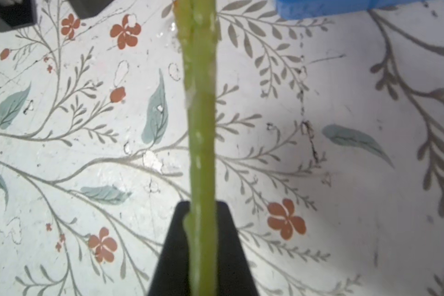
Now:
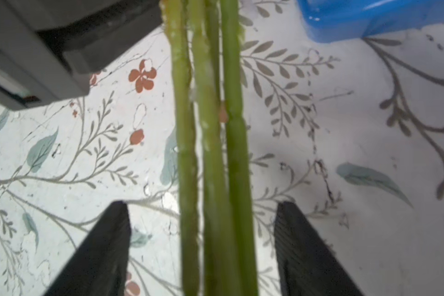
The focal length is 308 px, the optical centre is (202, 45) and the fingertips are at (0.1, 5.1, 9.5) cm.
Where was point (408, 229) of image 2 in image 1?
[387, 187]
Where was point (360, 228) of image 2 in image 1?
[342, 186]
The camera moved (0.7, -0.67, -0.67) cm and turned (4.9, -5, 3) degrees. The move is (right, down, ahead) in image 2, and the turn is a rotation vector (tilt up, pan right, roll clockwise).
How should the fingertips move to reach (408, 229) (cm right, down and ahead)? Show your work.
Match in image 1: (387, 187)
Lens distortion: small
Without the rotation = (387, 187) rotated by (-4.9, 5, -3) degrees = (444, 219)
Disparity in x = 444 - 408 = 36 px
Pixels from centre = 444 - 202 = 242 px
Depth = (focal length · move right - pixels from centre · move ahead) / disparity = (308 · 0.7 - 242 · (-0.67)) / 36 = (215.6 - (-162.14)) / 36 = 377.74 / 36 = 10.5 cm
Right of the camera ≈ 7.0 cm
Down from the camera ≈ 5.9 cm
Offset = (right, down, depth) - fingertips = (7.0, 5.9, 10.5) - (0.1, 5.1, 9.5) = (6.9, 0.8, 1.0) cm
Would closing now pinch that exact spot? no
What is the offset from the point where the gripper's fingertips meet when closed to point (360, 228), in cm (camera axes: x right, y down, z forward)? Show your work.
Match in image 1: (342, 186)
Lens distortion: small
Without the rotation = (342, 186) rotated by (-4.9, 5, -3) degrees = (392, 218)
Disparity in x = 392 - 360 = 32 px
Pixels from centre = 392 - 202 = 190 px
Depth = (focal length · move right - pixels from centre · move ahead) / disparity = (308 · 0.7 - 190 · (-0.67)) / 32 = (215.6 - (-127.3)) / 32 = 342.9 / 32 = 10.7 cm
Right of the camera ≈ 5.5 cm
Down from the camera ≈ 6.0 cm
Offset = (right, down, depth) - fingertips = (5.5, 6.0, 10.7) - (0.1, 5.1, 9.5) = (5.4, 0.9, 1.2) cm
Would closing now pinch that exact spot? no
